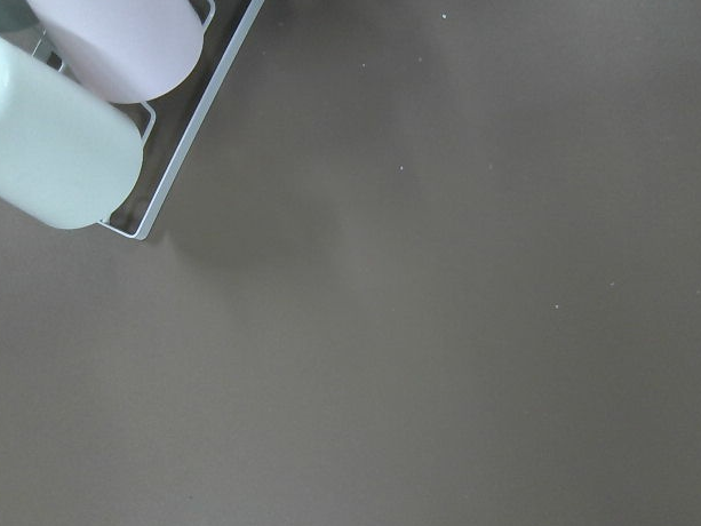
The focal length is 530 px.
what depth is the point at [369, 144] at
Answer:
The point at [369, 144] sits about 13.8 in away.
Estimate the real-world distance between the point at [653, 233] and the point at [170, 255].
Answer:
The distance is about 12.3 in.
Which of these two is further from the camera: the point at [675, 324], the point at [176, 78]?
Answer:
The point at [675, 324] is the more distant one.
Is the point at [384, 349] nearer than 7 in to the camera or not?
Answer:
no
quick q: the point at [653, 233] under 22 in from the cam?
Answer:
yes
